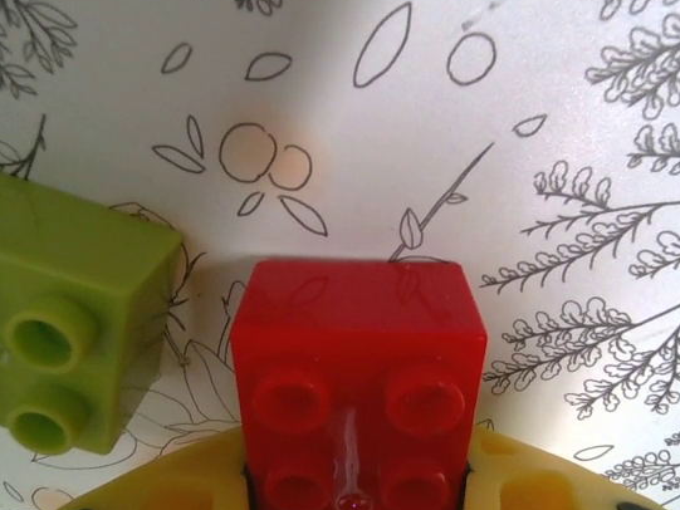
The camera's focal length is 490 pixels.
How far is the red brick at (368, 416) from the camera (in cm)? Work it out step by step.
Actual size ≈ 3.2 cm
Edges: (241, 416), (473, 416)
Apparent size = 473 − 241 = 232 px
Distance from the camera = focal length × actual size / apparent size = 490 × 3.2 / 232 = 6.8 cm
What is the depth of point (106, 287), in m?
0.06
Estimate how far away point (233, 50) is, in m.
0.06
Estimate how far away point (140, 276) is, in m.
0.06
